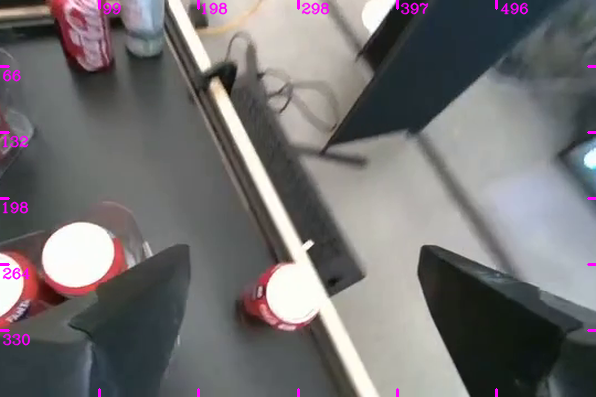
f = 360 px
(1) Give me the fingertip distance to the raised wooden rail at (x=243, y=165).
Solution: about 40.8 cm
